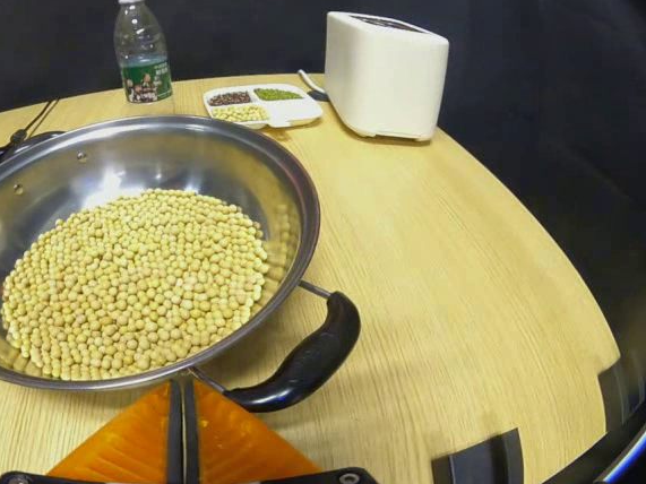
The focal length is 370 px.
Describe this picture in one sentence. A large metal pan full of pale yellow beans sits on a light wooden table, with a plastic bottle, a divided white tray and a white appliance behind it and orange gripper fingers at the bottom edge.
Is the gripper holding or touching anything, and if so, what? Nothing clearly held; its fingers look closed near the pan
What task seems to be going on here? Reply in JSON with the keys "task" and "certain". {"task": "possibly handling the pan or the food in it", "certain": false}
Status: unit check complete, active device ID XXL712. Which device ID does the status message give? XXL712
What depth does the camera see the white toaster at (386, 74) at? The picture puts the white toaster at (386, 74) at a depth of 38.0cm.
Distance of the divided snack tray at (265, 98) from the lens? The divided snack tray at (265, 98) sits 50.2cm from the camera.
